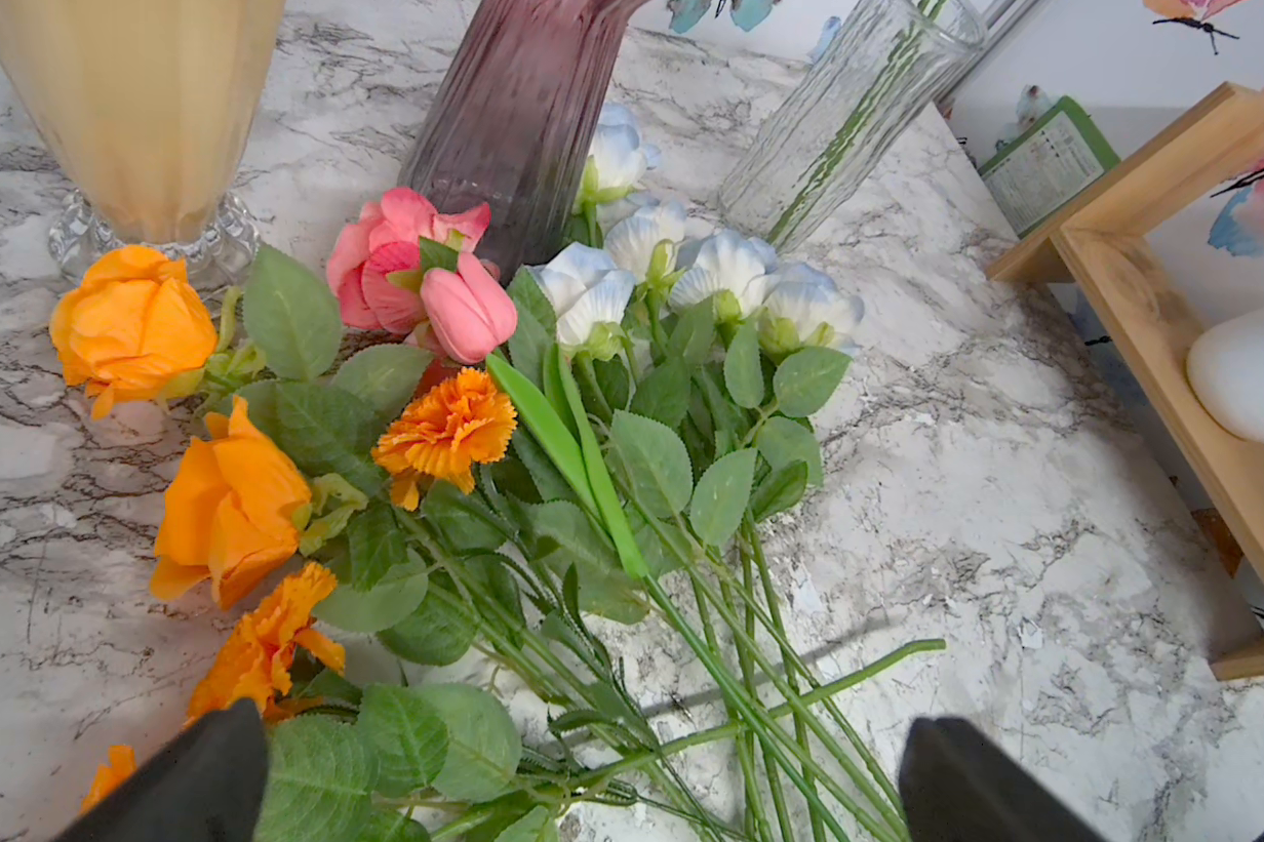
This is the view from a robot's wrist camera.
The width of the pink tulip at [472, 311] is three centimetres.
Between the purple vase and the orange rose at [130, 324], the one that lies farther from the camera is the purple vase.
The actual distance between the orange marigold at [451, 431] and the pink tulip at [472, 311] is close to five centimetres.
